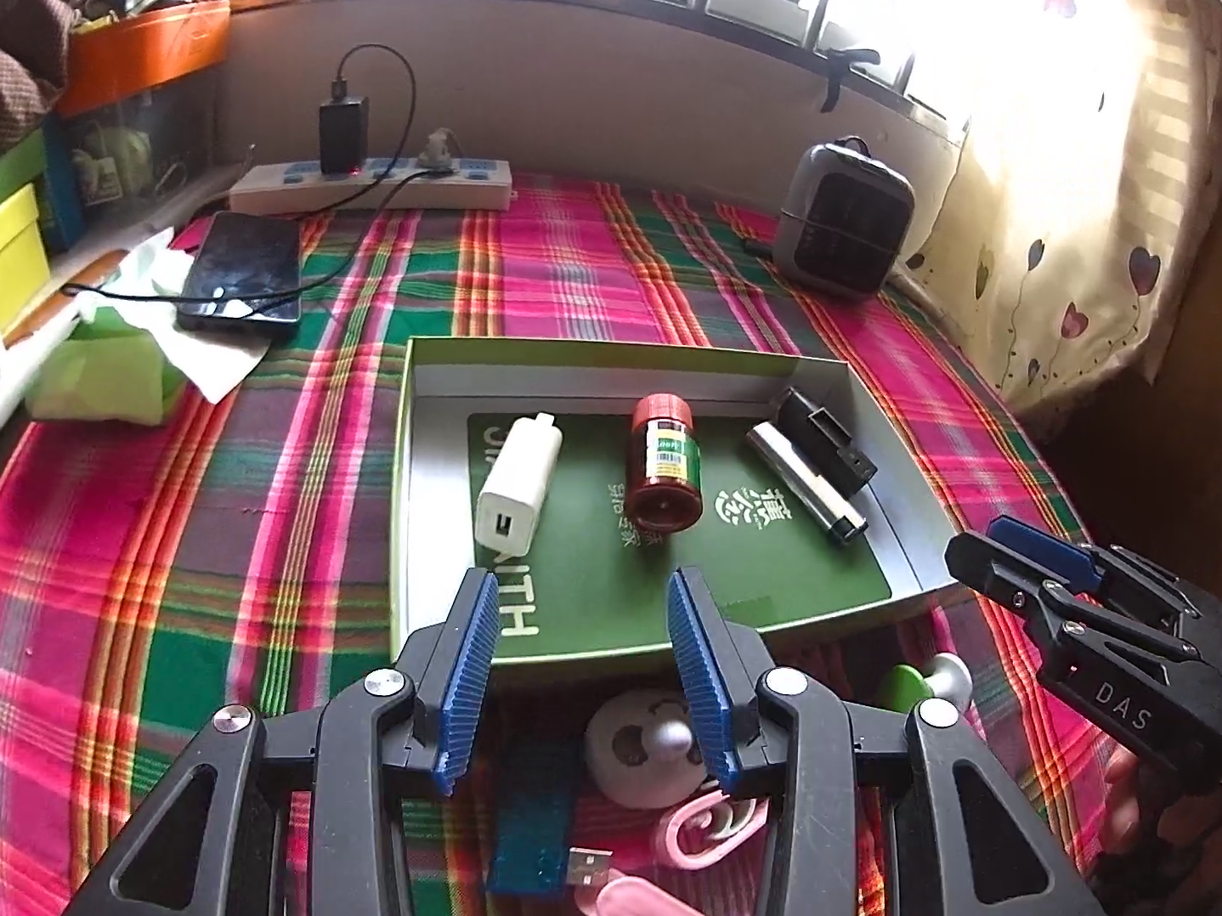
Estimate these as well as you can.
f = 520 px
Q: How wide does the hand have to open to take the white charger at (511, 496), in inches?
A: 0.8 inches
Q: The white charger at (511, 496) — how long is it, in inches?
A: 2.0 inches
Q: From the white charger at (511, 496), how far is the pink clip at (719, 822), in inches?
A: 4.9 inches
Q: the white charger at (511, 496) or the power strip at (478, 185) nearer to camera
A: the white charger
